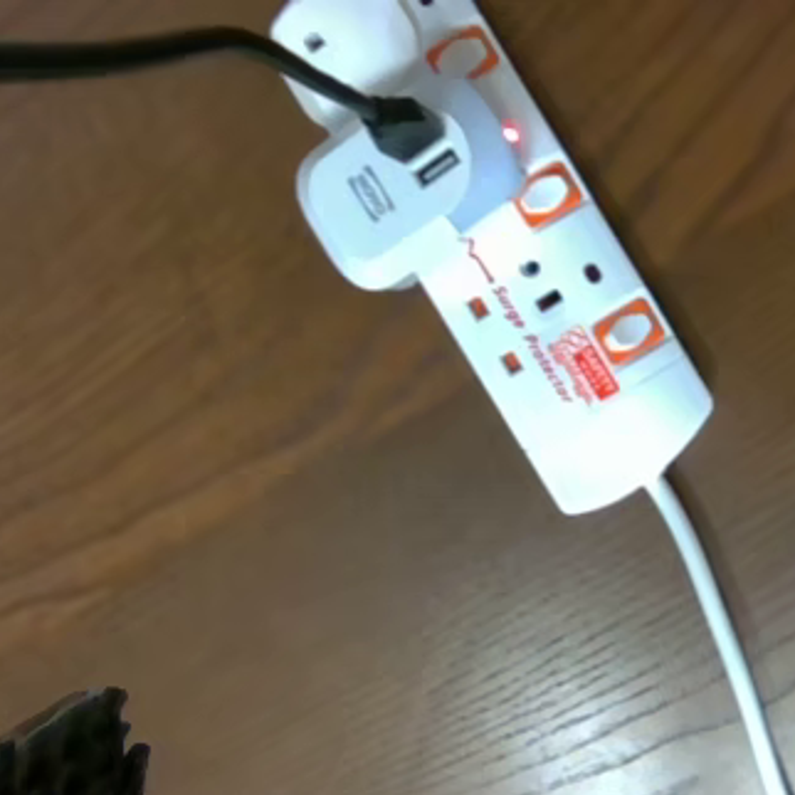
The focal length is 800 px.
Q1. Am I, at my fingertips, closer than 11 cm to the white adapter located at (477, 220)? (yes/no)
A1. no

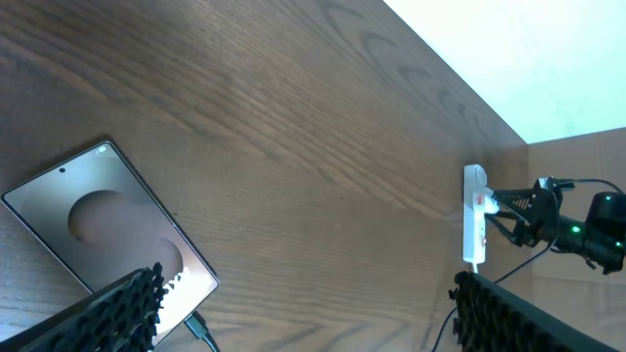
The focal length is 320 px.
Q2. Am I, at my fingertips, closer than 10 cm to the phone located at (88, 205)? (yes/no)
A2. no

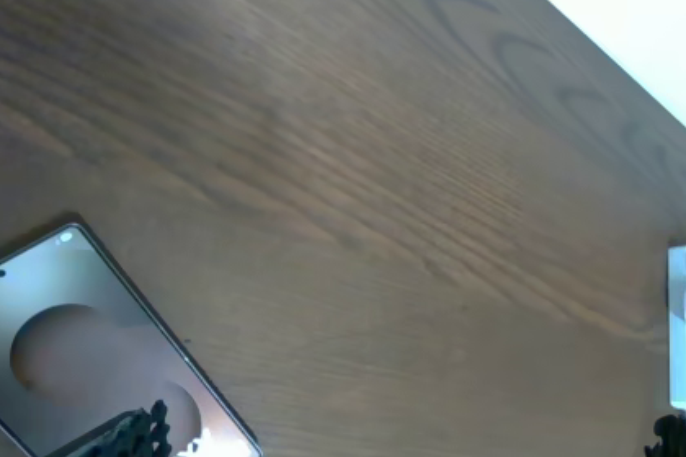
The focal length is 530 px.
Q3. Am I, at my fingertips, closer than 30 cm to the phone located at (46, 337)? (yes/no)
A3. yes

